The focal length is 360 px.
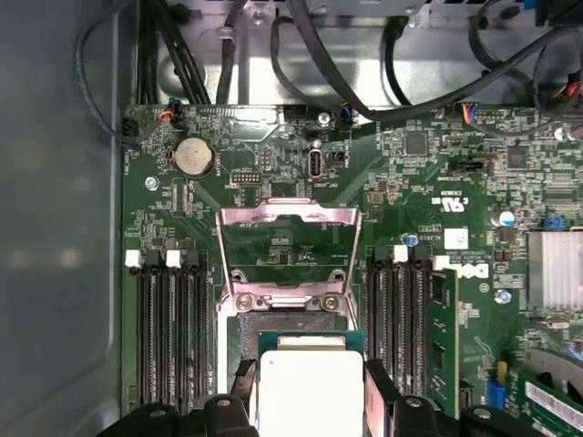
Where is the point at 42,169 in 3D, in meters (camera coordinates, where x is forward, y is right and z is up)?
(0.135, -0.094, 0.020)

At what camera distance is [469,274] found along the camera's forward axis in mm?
202

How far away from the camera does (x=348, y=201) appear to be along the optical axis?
20.1 cm

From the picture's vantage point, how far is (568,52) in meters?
0.212

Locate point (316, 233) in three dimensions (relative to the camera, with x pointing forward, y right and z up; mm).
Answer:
(200, 14, -6)

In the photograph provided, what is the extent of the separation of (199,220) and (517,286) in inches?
7.17

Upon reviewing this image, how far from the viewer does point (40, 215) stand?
0.441ft

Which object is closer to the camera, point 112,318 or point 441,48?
point 112,318

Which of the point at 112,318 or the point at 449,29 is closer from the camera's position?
the point at 112,318

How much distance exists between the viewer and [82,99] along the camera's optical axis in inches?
6.40

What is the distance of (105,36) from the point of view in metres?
0.181

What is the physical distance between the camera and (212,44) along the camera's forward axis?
8.59 inches

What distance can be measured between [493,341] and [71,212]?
225 millimetres

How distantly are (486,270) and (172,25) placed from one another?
227 mm

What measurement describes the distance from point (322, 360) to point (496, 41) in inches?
8.50

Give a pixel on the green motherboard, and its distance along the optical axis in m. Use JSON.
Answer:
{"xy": [410, 181], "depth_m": 0.202}

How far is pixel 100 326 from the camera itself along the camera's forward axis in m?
0.178
